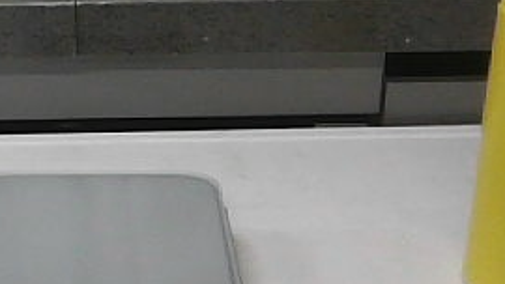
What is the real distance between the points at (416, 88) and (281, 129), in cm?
10.4
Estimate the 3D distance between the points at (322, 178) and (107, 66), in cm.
17.8
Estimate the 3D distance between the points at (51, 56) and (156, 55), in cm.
7.4
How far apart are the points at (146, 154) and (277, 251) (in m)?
0.160
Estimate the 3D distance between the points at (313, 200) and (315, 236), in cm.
4.6
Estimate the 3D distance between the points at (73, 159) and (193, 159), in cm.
8.1
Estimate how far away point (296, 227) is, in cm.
52.3
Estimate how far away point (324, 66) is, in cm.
65.8
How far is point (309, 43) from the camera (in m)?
0.633
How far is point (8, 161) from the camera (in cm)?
62.0
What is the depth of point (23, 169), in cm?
61.4
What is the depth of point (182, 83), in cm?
66.7
